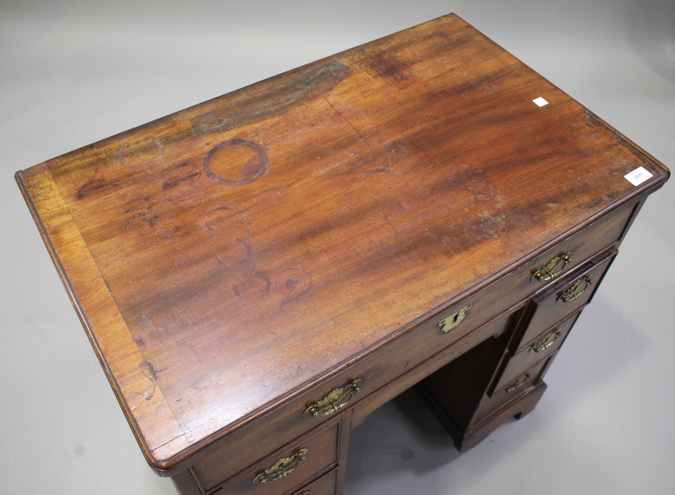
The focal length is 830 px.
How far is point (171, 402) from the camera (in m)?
0.92
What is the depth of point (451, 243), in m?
1.04
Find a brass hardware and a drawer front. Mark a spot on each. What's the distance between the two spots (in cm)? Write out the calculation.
Brass hardware: pixel (281, 468), depth ~ 105.6 cm
Drawer front: pixel (413, 346), depth ~ 104.2 cm
Offset across the image ~ 22.8 cm
Depth offset = 105.6 - 104.2 = 1.4 cm
Distance = sqrt(offset across the image**2 + depth offset**2) = sqrt(22.8**2 + 1.4**2) = 22.8 cm
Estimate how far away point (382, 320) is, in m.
0.97
